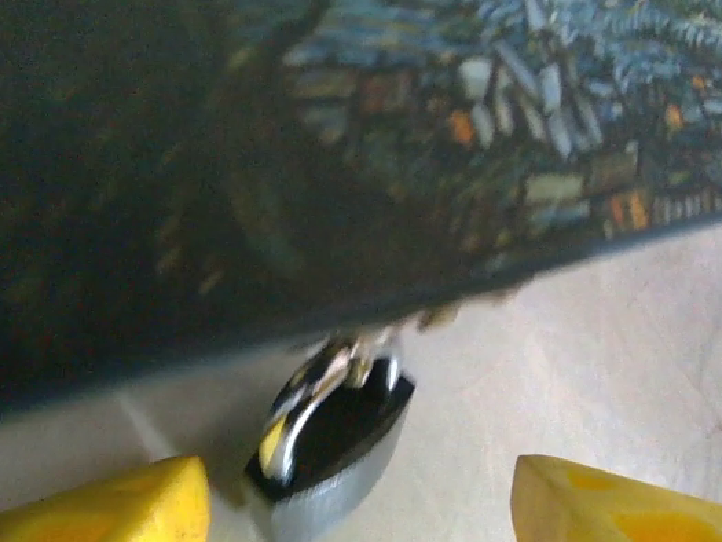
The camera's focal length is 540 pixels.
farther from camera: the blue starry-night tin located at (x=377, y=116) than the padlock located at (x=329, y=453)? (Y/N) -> N
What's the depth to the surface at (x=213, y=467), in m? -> 0.099m
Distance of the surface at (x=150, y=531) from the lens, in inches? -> 2.7in
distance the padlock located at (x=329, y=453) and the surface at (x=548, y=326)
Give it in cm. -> 9.5cm
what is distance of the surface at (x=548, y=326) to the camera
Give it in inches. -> 6.1in
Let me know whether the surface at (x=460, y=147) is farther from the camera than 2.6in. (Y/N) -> N
